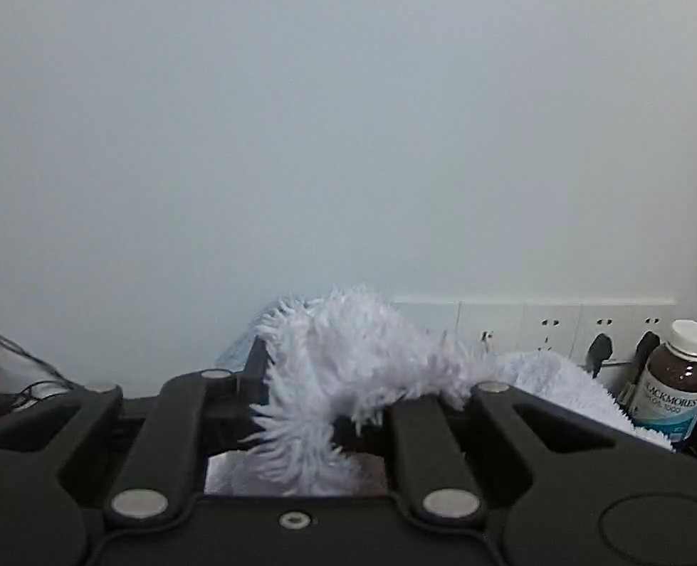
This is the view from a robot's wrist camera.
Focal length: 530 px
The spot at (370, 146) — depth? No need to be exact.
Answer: Roughly 55 centimetres
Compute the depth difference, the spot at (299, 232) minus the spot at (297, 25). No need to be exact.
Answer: Roughly 8 centimetres
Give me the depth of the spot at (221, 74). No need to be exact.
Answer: Roughly 52 centimetres
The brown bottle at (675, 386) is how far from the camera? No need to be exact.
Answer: Roughly 53 centimetres
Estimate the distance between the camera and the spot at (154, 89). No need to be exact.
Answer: Roughly 52 centimetres
